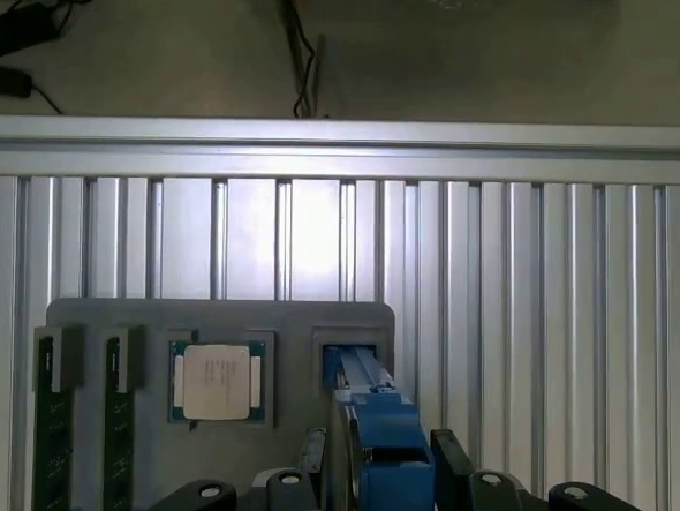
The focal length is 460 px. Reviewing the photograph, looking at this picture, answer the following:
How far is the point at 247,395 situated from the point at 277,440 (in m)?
0.036

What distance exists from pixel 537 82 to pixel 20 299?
122.7 centimetres

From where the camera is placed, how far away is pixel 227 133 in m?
0.281

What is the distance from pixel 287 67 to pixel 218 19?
0.703ft

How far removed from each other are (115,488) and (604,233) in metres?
0.325

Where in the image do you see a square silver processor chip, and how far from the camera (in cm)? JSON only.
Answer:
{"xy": [214, 383], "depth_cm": 24.9}

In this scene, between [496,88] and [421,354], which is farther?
[496,88]

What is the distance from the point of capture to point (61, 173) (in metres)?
0.278

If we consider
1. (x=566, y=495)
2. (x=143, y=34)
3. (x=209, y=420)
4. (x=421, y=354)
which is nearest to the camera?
(x=566, y=495)

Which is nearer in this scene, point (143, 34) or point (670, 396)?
point (670, 396)

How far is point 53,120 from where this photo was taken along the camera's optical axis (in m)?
0.276

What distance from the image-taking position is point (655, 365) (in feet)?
0.927

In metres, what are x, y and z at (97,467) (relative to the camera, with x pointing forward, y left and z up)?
(0.258, 0.141, -0.123)

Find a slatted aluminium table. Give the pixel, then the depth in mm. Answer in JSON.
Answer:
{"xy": [528, 284], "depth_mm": 284}

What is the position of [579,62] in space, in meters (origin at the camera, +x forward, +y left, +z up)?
(1.174, -0.622, 0.500)

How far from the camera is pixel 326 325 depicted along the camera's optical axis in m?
0.268

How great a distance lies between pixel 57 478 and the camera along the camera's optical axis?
0.805 ft

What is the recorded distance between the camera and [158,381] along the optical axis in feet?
0.858

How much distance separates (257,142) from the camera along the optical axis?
283mm
